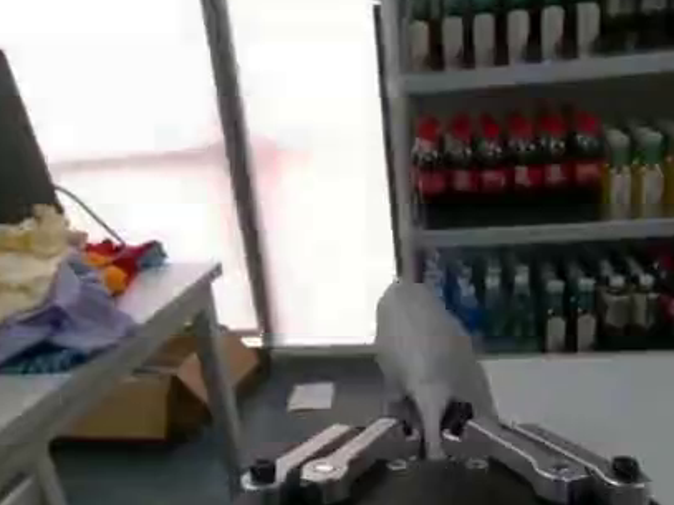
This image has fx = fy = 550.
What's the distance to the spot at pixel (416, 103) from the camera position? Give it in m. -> 1.57
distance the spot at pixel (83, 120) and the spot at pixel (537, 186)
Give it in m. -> 1.72
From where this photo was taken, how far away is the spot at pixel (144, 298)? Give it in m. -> 0.90
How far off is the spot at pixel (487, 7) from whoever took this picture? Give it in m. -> 1.18
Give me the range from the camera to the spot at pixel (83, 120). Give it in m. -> 2.17
